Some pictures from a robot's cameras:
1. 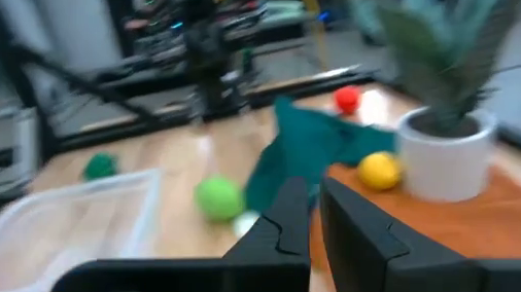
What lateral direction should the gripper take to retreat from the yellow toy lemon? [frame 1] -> Left
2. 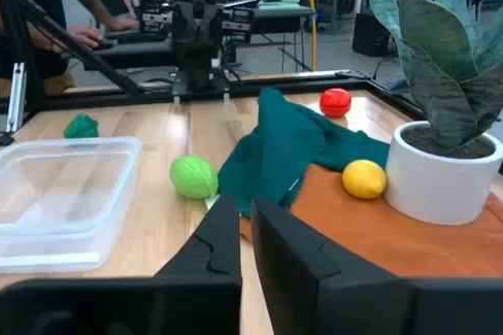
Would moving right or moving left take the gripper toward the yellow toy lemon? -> Right
